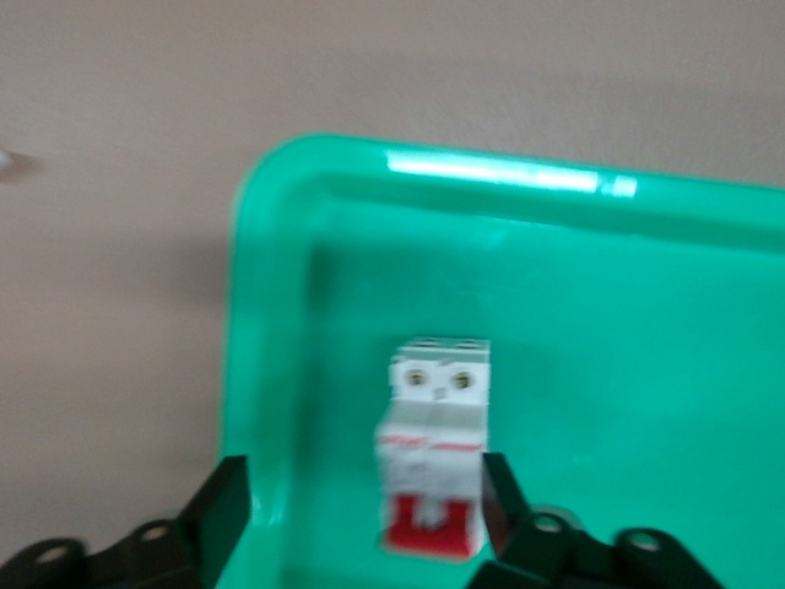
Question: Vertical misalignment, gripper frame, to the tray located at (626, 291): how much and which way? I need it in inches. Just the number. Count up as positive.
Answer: 2.2

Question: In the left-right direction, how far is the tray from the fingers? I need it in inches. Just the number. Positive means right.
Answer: 4.5

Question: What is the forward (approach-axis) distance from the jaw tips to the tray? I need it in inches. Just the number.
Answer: 2.2

